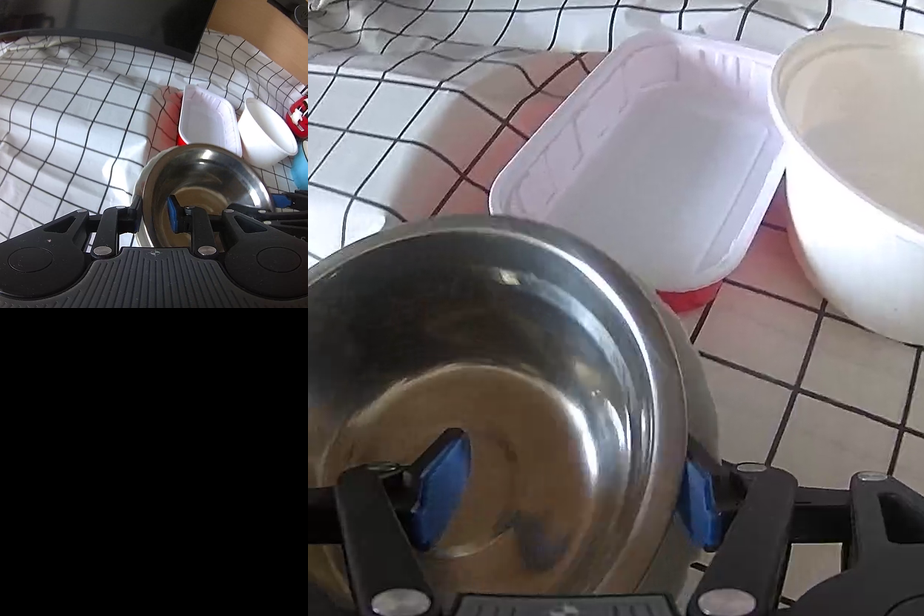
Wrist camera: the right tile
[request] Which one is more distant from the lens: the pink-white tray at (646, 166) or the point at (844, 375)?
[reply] The pink-white tray at (646, 166).
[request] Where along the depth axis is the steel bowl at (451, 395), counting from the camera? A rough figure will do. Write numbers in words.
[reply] Sixteen centimetres.
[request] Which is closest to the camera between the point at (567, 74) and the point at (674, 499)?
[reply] The point at (674, 499).
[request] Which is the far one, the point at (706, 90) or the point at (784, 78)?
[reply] The point at (706, 90).
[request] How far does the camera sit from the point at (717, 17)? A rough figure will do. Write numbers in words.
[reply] Thirty-one centimetres.
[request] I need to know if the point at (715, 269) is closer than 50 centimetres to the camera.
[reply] Yes.
